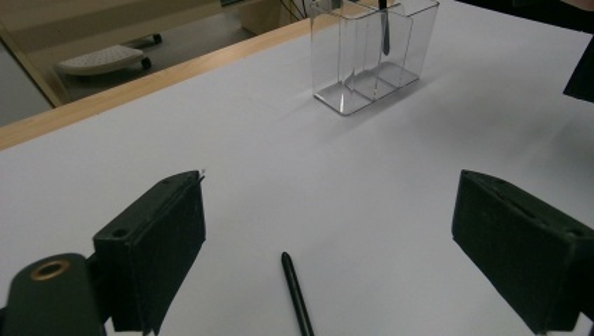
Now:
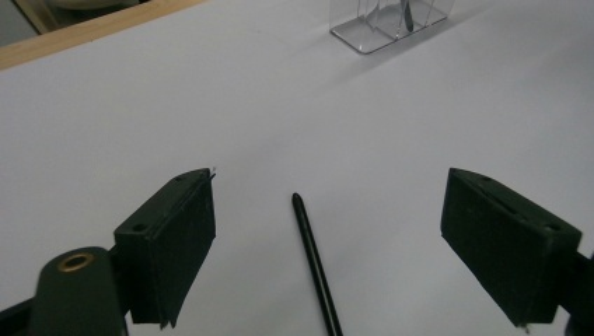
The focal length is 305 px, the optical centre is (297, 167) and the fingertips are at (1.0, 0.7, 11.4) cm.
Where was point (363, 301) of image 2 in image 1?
out of view
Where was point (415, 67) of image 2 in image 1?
[392, 125]
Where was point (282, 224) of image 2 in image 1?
[272, 283]
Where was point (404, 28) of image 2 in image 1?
[380, 90]
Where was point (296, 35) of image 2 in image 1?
[283, 100]
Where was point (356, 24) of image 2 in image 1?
[337, 88]
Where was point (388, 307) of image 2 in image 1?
out of view
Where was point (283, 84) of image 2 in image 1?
[272, 147]
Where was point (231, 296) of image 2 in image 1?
out of view
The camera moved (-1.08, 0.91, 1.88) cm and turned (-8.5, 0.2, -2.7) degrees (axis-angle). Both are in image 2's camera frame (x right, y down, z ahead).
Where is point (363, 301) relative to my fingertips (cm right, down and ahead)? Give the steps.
Match in image 1: out of view, so can't triangulate
Estimated depth ≈ 16.4 cm
Right of the camera = (x - centre x) * depth / focal length = (363 - 297) * 16.4 / 305 = 3.5 cm
Down from the camera = (y - centre y) * depth / focal length = (301 - 167) * 16.4 / 305 = 7.2 cm
From the fingertips = (right, down, depth) - fingertips = (3.5, 7.2, 16.4) - (1.0, 0.7, 11.4) = (2.5, 6.5, 5.0) cm
If I closed now, would that point be between the fingertips? no
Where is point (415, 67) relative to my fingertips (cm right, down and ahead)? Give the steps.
Match in image 1: (392, 125)
Lens distortion: small
Without the rotation = (392, 125) rotated by (8.5, -0.2, 2.7) degrees = (397, 82)
Shift in x = 397 - 415 = -18 px
Pixels from centre = 397 - 297 = 100 px
Depth = (focal length * move right - pixels from centre * move ahead) / shift = (305 * (-1.08) - 100 * 1.88) / (-18) = (-329.4 - 188) / (-18) = -517.4 / (-18) = 28.7 cm
Right of the camera = (x - centre x) * depth / focal length = (415 - 297) * 28.7 / 305 = 11.1 cm
Down from the camera = (y - centre y) * depth / focal length = (67 - 167) * 28.7 / 305 = -9.4 cm
From the fingertips = (right, down, depth) - fingertips = (11.1, -9.4, 28.7) - (1.0, 0.7, 11.4) = (10.1, -10.1, 17.3) cm
If I closed now, would that point be between the fingertips? no
